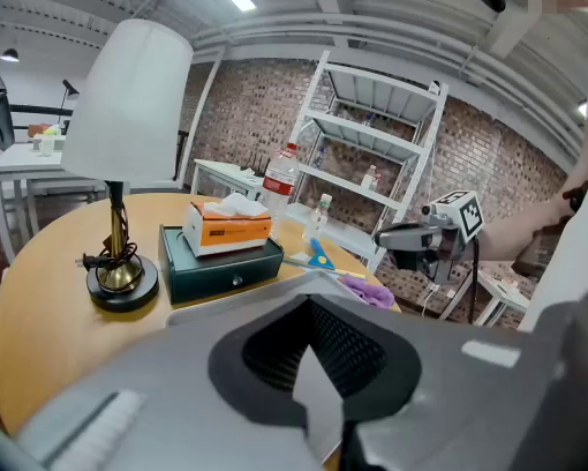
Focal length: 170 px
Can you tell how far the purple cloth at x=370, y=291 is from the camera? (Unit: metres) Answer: 0.436 metres, roughly.
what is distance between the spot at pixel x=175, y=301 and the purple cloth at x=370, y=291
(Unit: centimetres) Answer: Roughly 43.8 centimetres.
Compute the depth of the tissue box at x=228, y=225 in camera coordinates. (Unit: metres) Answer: Maybe 0.308 metres.
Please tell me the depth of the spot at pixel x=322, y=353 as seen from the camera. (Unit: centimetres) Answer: The depth is 9.9 centimetres.
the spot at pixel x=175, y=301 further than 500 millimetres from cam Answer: Nope
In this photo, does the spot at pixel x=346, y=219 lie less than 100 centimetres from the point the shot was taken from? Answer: Nope
